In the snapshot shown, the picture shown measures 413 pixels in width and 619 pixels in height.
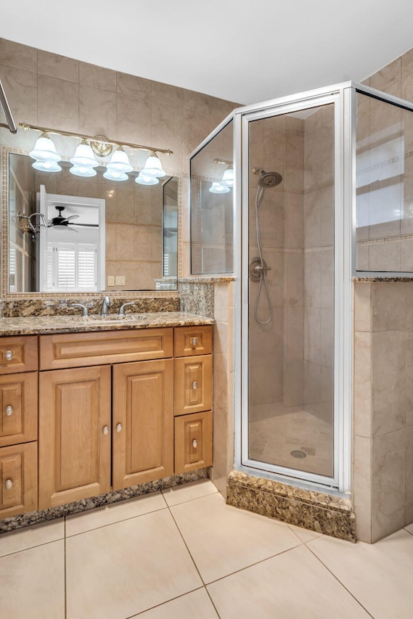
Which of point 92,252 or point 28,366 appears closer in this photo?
point 28,366

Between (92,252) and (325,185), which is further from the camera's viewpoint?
(92,252)

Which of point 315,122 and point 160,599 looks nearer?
point 160,599

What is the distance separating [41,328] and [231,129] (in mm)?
1378

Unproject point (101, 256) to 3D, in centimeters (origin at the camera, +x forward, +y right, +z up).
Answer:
(222, -68, 34)

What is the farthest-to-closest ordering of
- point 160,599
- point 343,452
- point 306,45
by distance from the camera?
point 306,45, point 343,452, point 160,599

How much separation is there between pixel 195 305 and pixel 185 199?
81 centimetres

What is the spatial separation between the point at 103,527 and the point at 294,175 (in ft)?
6.30

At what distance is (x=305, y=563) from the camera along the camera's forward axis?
139 centimetres

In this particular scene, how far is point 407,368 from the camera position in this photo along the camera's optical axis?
1549 mm

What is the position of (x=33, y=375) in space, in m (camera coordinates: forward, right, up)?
(1.58, -0.78, -0.30)

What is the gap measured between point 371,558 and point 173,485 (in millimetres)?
1005

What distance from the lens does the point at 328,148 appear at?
1.56 m

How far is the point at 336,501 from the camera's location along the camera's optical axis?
1535 mm

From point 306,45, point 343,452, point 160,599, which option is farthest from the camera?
point 306,45

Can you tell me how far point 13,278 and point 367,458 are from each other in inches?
81.8

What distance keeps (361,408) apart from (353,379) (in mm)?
126

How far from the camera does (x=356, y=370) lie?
4.88 ft

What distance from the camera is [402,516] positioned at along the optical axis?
156 centimetres

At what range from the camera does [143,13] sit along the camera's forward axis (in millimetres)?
1763

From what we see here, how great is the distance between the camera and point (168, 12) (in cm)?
175

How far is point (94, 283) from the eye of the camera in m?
2.21

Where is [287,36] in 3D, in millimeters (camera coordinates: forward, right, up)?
(1898, 457, 1549)
